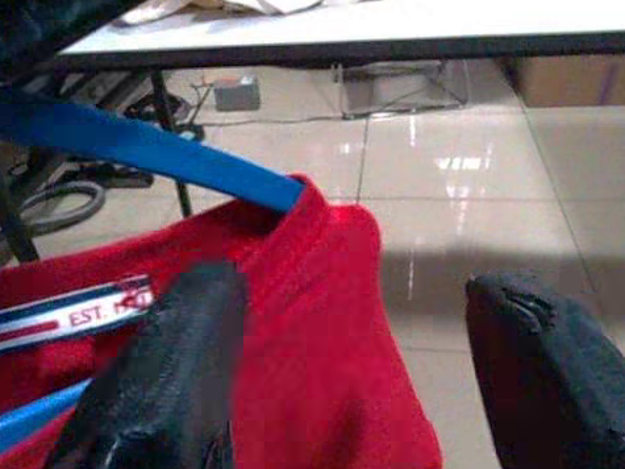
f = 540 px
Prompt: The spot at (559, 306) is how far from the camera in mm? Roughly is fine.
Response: 79 mm.

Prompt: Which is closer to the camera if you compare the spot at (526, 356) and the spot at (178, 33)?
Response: The spot at (526, 356).

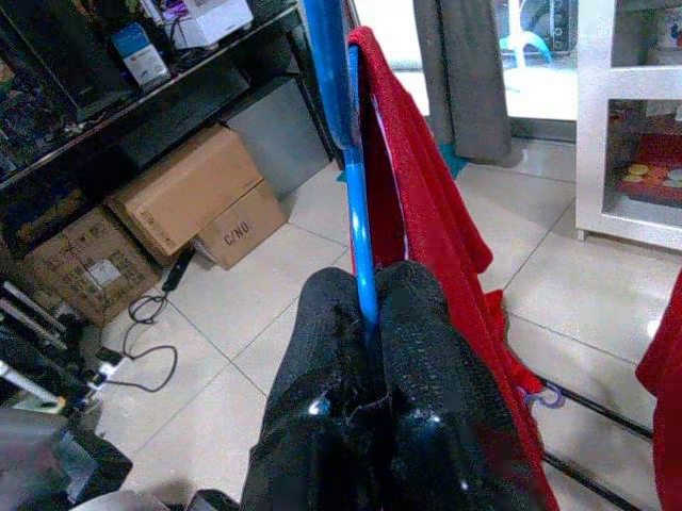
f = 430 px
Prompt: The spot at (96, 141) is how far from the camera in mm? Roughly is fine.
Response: 1215 mm.

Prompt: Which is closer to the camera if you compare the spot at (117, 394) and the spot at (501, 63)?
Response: The spot at (501, 63).

